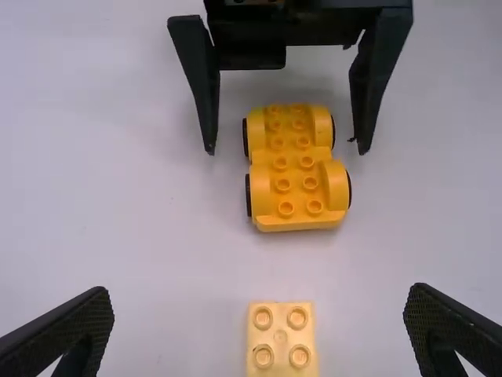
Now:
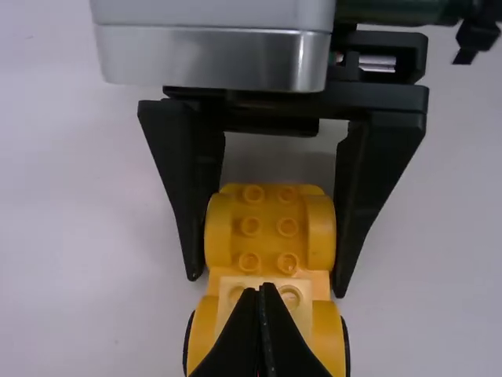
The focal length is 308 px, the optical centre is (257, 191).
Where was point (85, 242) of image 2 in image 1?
[148, 147]
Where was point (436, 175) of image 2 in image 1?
[402, 116]
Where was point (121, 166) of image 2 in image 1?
[174, 104]
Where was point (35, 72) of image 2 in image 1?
[110, 45]
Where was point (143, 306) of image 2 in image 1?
[189, 185]
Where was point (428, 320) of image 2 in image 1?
[387, 199]
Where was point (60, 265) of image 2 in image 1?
[131, 160]
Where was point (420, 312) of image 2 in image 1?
[381, 194]
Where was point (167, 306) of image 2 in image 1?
[205, 185]
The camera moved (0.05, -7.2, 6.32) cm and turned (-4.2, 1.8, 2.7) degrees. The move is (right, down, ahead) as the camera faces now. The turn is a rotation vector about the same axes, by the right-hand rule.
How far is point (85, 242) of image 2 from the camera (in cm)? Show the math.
Same point in image 1: (148, 147)
Lens distortion: small
Corrected for the turn = (148, 147) rotated by (4.2, -1.8, -2.7) degrees = (133, 129)
Shift in y = 129 - 242 = -113 px
Pixels from centre = 129 - 191 = -62 px
Depth = (focal length · move down - pixels from centre · move ahead) / shift = (308 · (-7.2) - (-62) · 6.32) / (-113) = (-2217.6 - (-391.84)) / (-113) = -1825.76 / (-113) = 16.2 cm
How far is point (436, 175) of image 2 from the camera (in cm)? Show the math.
Same point in image 1: (402, 116)
Lens distortion: small
Corrected for the turn = (402, 116) rotated by (4.2, -1.8, -2.7) degrees = (389, 86)
Shift in y = 86 - 175 = -89 px
Pixels from centre = 86 - 191 = -105 px
Depth = (focal length · move down - pixels from centre · move ahead) / shift = (308 · (-7.2) - (-105) · 6.32) / (-89) = (-2217.6 - (-663.6)) / (-89) = -1554 / (-89) = 17.5 cm
